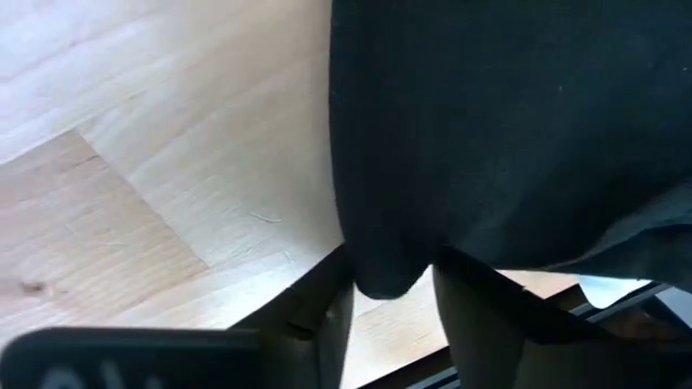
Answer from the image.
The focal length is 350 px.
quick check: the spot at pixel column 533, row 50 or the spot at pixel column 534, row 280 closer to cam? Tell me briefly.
It looks like the spot at pixel column 533, row 50 is nearer.
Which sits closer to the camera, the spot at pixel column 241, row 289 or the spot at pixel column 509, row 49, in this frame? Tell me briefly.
That would be the spot at pixel column 509, row 49.
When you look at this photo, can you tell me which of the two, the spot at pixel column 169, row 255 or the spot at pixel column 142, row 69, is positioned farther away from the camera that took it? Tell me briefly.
The spot at pixel column 169, row 255 is the farther one.
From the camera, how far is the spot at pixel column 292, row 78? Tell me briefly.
Around 7.5 centimeters.
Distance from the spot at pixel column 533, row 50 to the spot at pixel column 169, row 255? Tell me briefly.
It's about 10.5 centimeters.
